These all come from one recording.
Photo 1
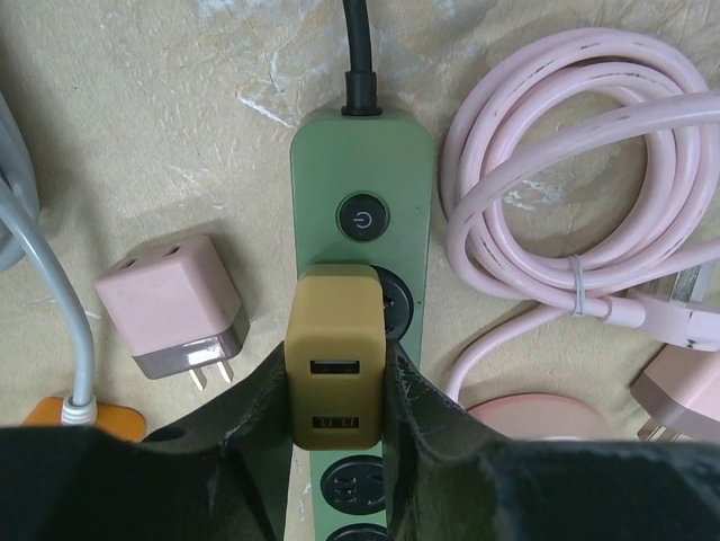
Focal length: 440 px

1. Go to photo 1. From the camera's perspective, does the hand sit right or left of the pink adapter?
right
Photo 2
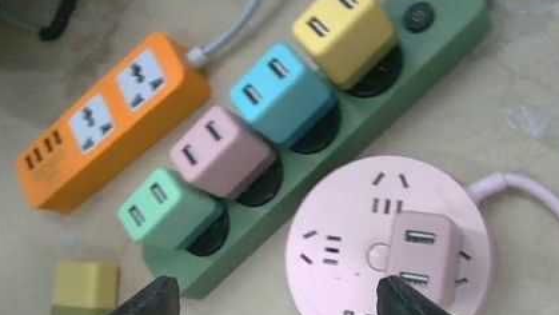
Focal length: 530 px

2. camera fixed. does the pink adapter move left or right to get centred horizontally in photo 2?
left
